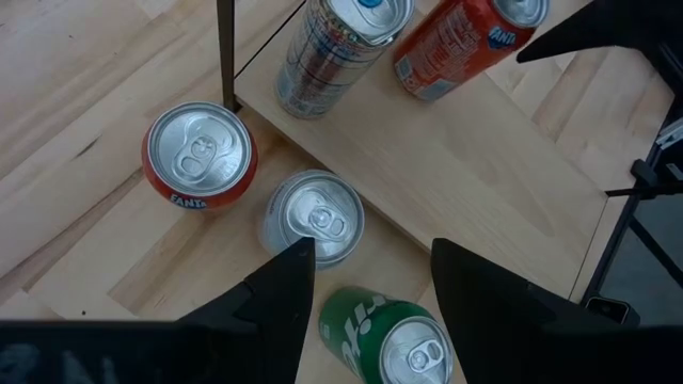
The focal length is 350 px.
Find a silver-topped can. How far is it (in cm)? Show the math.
Location: (314, 209)
Edges: (268, 204), (362, 231)
Span in pixels = √((362 - 268)² + (231 - 204)²) = 98 px
True span ≈ 6.2 cm
Depth = focal length · true span / span in pixels = 350 · 6.2 / 98 = 22.1 cm
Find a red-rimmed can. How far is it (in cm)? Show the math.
Location: (200, 155)
Edges: (199, 102), (199, 208)
Span in pixels = 208 - 102 = 106 px
True span ≈ 6.0 cm
Depth = focal length · true span / span in pixels = 350 · 6.0 / 106 = 19.8 cm
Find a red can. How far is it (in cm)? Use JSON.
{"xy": [473, 31], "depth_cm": 24.2}
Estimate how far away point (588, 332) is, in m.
0.051
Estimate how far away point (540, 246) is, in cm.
37.4
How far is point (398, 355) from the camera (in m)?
0.215
